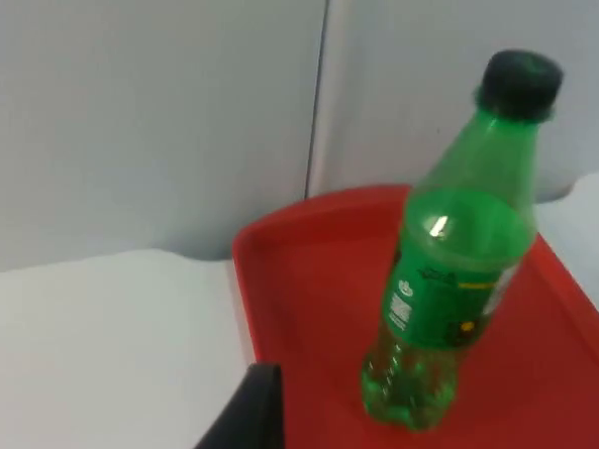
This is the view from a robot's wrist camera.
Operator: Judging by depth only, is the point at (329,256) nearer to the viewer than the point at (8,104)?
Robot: No
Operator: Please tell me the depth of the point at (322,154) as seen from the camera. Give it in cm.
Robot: 47.5cm
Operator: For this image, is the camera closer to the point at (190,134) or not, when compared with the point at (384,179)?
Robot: Yes
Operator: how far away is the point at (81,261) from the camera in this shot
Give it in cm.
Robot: 46.8cm
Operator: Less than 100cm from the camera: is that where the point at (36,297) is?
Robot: Yes
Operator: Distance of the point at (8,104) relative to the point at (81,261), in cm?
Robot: 14.2cm
